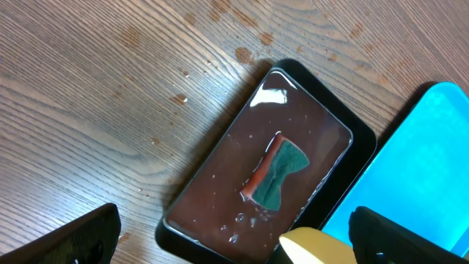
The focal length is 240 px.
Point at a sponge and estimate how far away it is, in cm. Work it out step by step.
Pixel: (283, 160)
Edge pixels: (258, 204), (295, 145)
Apparent span = sqrt((295 - 258)^2 + (204 - 145)^2) = 70 px
Actual span: about 9.1 cm
Distance = focal length * actual span / apparent span = 240 * 9.1 / 70 = 31.2 cm
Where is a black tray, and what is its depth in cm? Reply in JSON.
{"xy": [173, 243], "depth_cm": 30.6}
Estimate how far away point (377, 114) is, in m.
0.363
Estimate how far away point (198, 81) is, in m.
0.293
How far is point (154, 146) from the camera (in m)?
0.294
